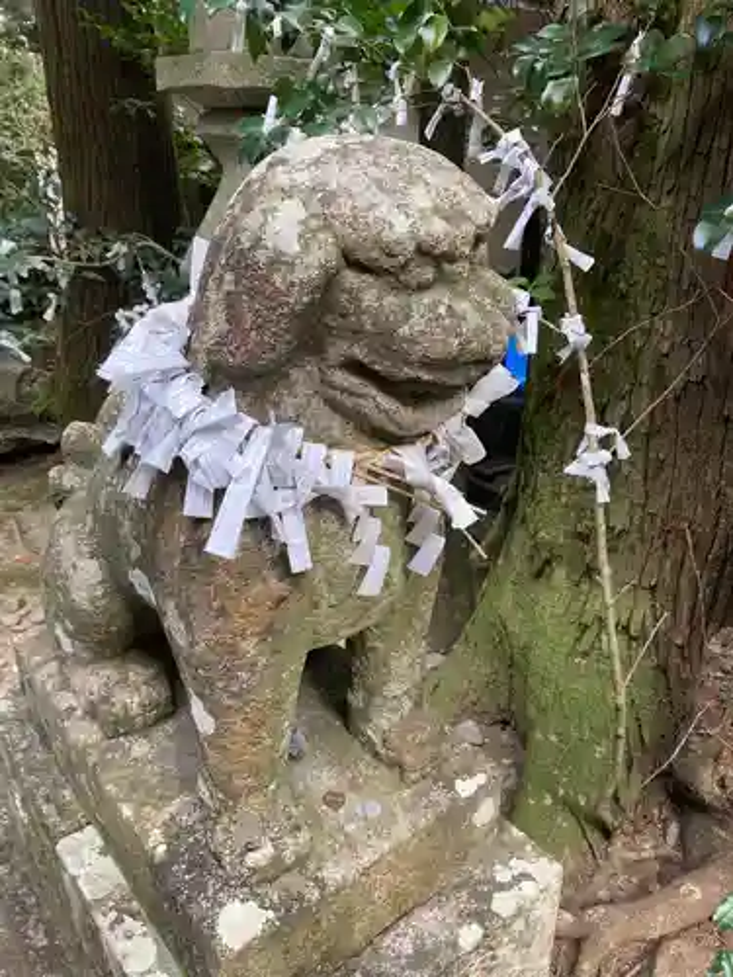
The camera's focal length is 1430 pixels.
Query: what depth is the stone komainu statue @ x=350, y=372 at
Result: About 1.17 m.
